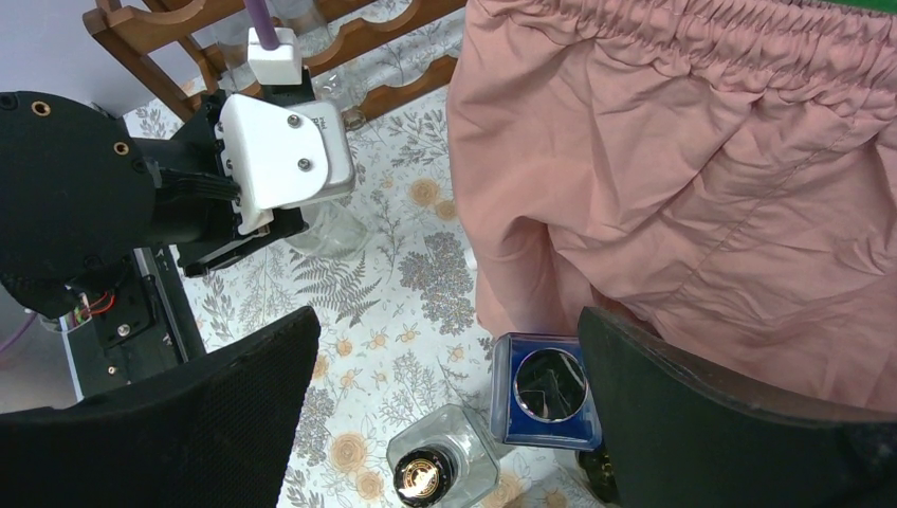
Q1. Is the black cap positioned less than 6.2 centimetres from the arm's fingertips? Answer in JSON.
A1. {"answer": false}

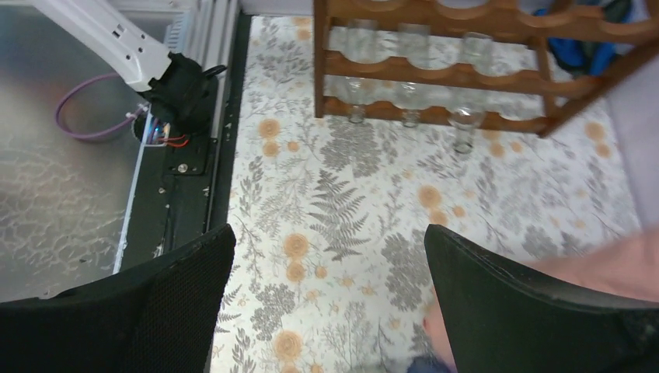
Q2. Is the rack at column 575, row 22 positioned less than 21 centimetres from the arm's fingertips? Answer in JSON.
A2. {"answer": false}

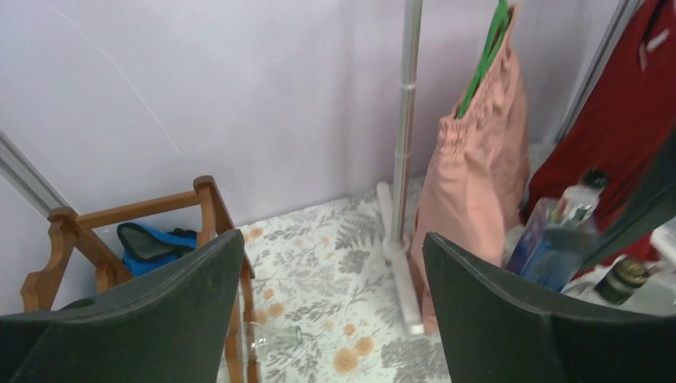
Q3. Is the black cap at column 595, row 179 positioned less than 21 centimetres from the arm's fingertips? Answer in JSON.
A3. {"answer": false}

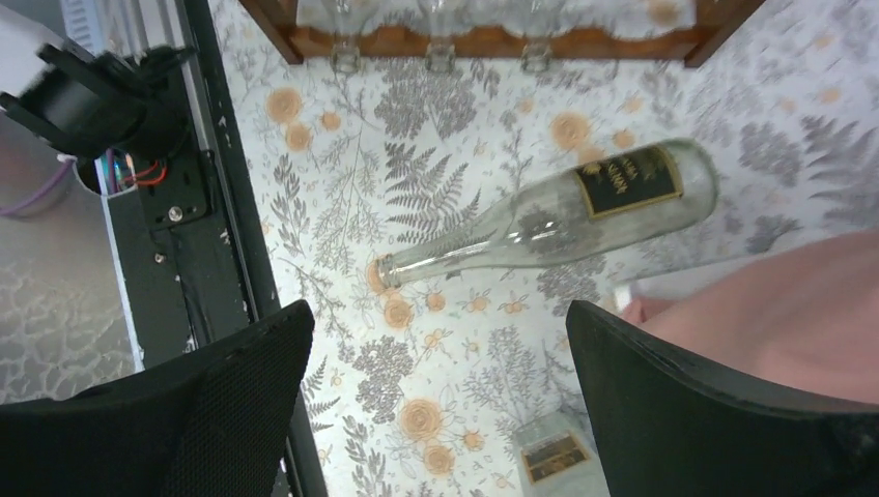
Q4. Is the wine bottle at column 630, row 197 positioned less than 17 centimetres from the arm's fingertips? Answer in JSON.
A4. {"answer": false}

